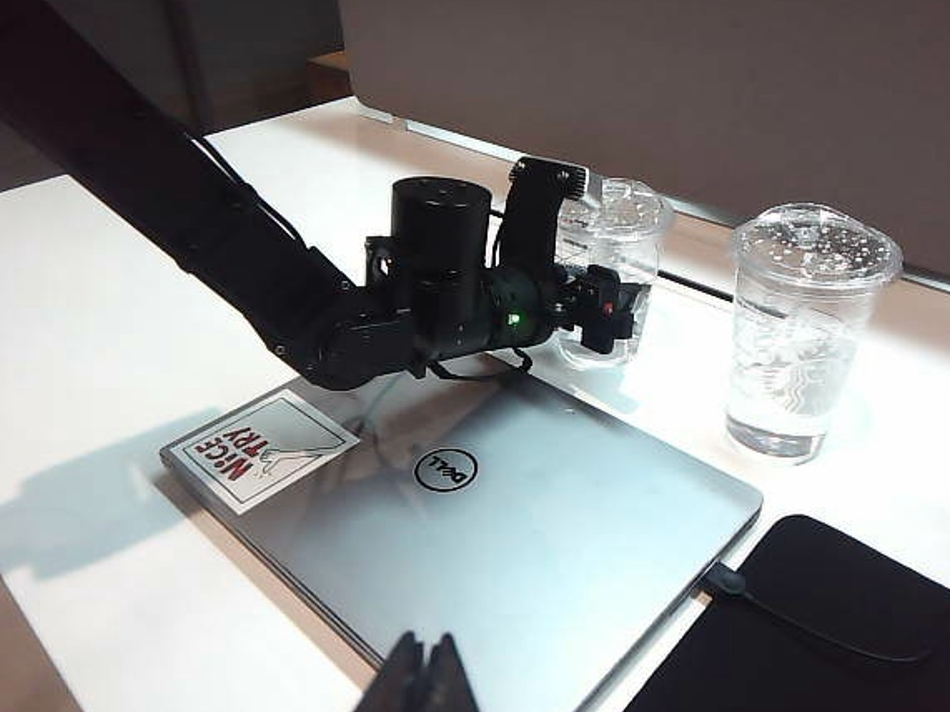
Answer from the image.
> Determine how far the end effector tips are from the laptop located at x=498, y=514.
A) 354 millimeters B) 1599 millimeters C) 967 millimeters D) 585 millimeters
A) 354 millimeters
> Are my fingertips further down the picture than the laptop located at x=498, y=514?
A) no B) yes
B) yes
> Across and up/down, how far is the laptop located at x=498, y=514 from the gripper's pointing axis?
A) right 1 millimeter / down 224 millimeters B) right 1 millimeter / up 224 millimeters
A) right 1 millimeter / down 224 millimeters
